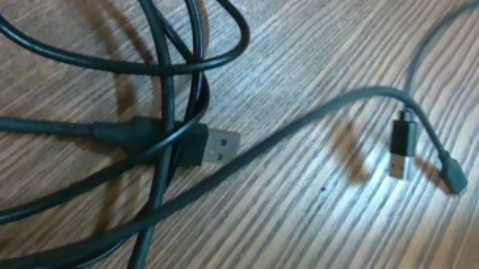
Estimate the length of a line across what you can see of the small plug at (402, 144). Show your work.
Actual size ≈ 4.0 cm
Endpoints: (400, 179), (406, 109)
Apparent size = √((406 - 400)² + (179 - 109)²) = 70 px
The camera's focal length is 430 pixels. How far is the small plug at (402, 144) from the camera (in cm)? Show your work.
Distance from the camera = focal length · actual size / apparent size = 430 · 4.0 / 70 = 24.6 cm
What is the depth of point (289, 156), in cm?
19.1
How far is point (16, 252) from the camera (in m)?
0.123
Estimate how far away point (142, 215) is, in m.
0.142
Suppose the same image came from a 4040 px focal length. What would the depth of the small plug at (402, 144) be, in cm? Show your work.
Distance from the camera = focal length · actual size / apparent size = 4040 · 4.0 / 70 = 230.9 cm
